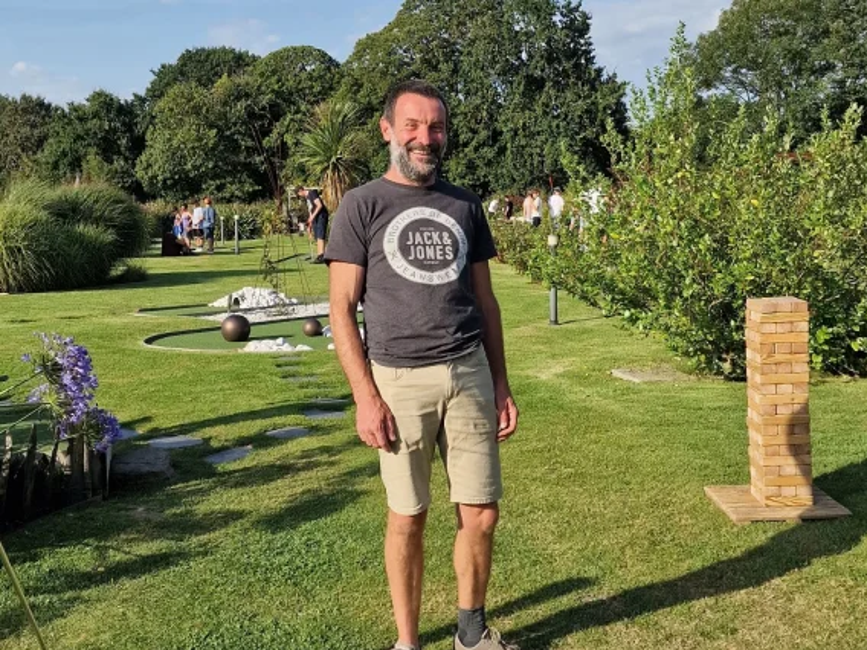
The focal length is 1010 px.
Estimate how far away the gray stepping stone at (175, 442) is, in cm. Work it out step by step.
Edge pixels: (148, 444), (203, 439)
Actual span ~ 39.1 cm
Span in the image = sqrt((203 - 148)**2 + (444 - 439)**2) = 55 px
Depth = focal length * actual span / span in the image = 1010 * 39.1 / 55 = 718.0 cm
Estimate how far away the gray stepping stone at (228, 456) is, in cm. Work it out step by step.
Edge pixels: (206, 461), (252, 448)
Actual span ~ 32.3 cm
Span in the image = sqrt((252 - 206)**2 + (461 - 448)**2) = 48 px
Depth = focal length * actual span / span in the image = 1010 * 32.3 / 48 = 679.6 cm
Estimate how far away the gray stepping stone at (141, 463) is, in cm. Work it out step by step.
Edge pixels: (111, 462), (170, 460)
Actual span ~ 36.5 cm
Span in the image = sqrt((170 - 111)**2 + (462 - 460)**2) = 59 px
Depth = focal length * actual span / span in the image = 1010 * 36.5 / 59 = 624.8 cm
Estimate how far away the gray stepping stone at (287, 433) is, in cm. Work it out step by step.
Edge pixels: (266, 434), (308, 431)
Actual span ~ 31.6 cm
Span in the image = sqrt((308 - 266)**2 + (434 - 431)**2) = 42 px
Depth = focal length * actual span / span in the image = 1010 * 31.6 / 42 = 759.9 cm
